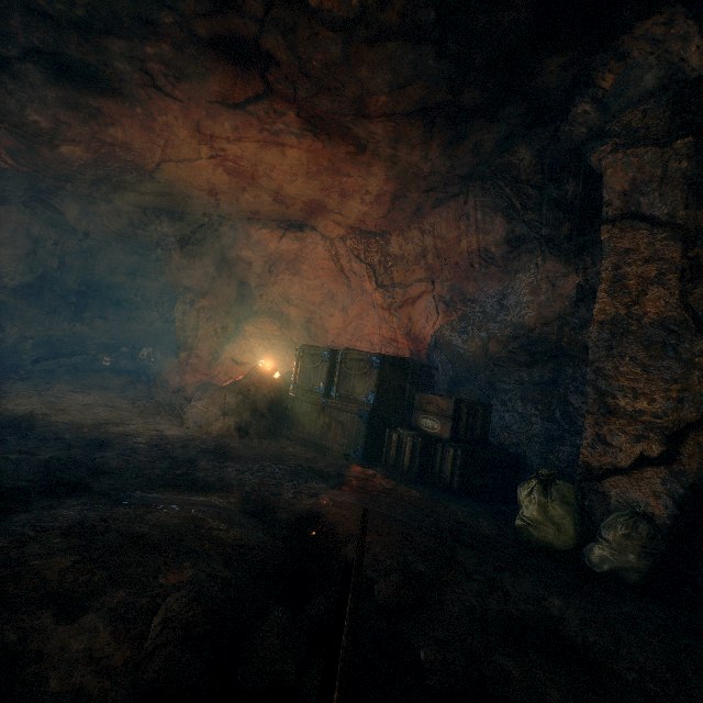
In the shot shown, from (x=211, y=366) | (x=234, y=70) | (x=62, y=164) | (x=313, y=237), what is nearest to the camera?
(x=234, y=70)

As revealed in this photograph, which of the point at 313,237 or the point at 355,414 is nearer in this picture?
the point at 355,414

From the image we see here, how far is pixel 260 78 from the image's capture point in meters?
4.44

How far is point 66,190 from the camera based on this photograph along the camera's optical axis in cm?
963

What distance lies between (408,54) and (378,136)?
1.44 metres

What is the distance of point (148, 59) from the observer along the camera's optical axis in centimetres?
450

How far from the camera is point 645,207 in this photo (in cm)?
342

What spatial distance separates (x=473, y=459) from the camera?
4.79 m

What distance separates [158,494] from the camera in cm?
343

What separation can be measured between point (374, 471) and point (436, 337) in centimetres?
393

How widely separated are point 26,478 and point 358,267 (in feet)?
24.8

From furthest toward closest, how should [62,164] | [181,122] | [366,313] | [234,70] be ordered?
[366,313] → [62,164] → [181,122] → [234,70]

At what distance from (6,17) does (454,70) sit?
536 cm

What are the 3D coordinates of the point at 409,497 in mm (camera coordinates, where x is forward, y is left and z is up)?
(4277, -702, -1771)

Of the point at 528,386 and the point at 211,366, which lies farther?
the point at 211,366

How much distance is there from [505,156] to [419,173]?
1447 millimetres

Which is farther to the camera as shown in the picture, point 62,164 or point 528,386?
point 62,164

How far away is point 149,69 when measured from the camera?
183 inches

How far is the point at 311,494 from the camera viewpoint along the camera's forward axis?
3750 millimetres

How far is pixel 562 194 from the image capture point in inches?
191

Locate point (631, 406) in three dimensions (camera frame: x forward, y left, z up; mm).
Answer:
(3178, -2527, -501)

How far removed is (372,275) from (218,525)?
23.7 feet

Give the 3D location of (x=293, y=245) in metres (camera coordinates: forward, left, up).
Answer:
(9.50, 1.56, 2.86)
